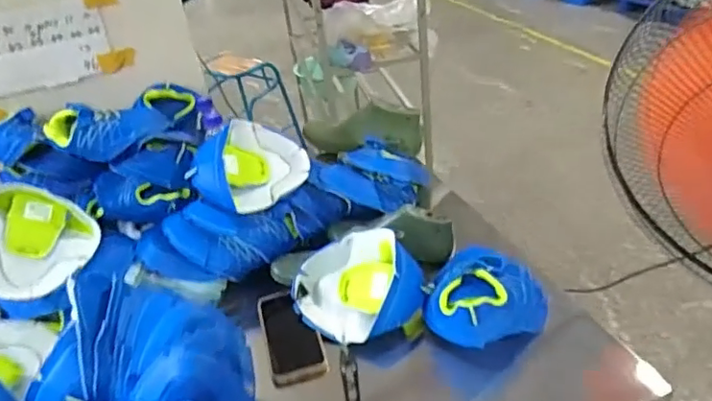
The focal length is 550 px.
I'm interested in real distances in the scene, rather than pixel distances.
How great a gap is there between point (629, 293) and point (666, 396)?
1248 mm

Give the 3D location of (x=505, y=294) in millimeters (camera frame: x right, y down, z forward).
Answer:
(191, 120, 709)

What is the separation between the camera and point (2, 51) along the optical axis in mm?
922

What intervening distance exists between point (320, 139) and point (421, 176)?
12.17 inches

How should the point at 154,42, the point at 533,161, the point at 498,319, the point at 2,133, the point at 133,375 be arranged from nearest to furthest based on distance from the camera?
the point at 133,375
the point at 498,319
the point at 2,133
the point at 154,42
the point at 533,161

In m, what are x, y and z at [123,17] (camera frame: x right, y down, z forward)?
(-0.403, -0.317, 0.961)

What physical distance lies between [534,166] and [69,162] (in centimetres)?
190.3

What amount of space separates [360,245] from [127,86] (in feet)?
1.76

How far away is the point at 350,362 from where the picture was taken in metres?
0.76

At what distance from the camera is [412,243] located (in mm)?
863

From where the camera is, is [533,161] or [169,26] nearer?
[169,26]

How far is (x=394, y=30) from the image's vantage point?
1.64m

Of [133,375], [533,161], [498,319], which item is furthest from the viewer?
[533,161]

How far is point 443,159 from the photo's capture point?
103.98 inches

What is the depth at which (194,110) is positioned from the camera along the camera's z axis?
1006mm

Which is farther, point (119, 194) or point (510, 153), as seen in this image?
point (510, 153)

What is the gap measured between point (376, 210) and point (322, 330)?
0.789 feet

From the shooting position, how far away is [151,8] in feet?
3.20

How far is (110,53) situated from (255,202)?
39.7cm

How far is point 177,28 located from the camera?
1012 mm

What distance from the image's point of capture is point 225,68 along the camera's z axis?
9.135ft

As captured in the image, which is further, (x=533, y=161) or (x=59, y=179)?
(x=533, y=161)

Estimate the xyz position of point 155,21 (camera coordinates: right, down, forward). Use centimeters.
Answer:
(-35.6, -31.9, 98.8)
